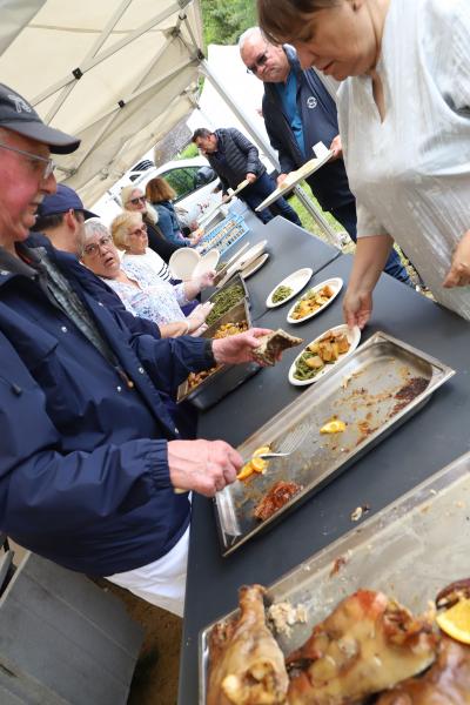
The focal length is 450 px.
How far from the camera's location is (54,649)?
2.51m

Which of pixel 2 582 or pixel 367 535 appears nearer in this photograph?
pixel 367 535

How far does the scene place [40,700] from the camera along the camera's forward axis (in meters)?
2.30

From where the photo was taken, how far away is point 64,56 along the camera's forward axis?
4.67 metres

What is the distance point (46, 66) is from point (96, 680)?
17.5 feet

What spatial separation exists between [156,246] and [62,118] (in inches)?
77.8

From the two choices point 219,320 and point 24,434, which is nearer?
point 24,434

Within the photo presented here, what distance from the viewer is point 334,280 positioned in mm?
2598

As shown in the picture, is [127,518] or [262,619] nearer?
[262,619]

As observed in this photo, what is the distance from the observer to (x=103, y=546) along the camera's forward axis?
5.77 ft

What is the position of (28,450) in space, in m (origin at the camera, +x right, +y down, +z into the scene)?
(-0.62, 0.29, 1.35)

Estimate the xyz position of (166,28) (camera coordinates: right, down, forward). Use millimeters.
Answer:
(-968, -4557, 6363)

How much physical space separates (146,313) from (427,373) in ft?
8.81

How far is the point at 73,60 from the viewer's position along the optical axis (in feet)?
15.9

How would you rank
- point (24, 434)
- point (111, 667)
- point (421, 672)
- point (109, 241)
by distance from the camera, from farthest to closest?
1. point (109, 241)
2. point (111, 667)
3. point (24, 434)
4. point (421, 672)

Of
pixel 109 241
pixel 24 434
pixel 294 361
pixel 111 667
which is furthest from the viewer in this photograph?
pixel 109 241

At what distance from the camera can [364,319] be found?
80.1 inches

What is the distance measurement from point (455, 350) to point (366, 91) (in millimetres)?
976

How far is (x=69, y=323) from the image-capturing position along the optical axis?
1.91 metres

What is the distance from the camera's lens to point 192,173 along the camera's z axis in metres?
12.6

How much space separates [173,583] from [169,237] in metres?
5.61

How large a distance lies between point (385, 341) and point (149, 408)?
1.07 meters

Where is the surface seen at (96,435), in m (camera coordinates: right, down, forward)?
(-0.53, 0.32, 1.75)
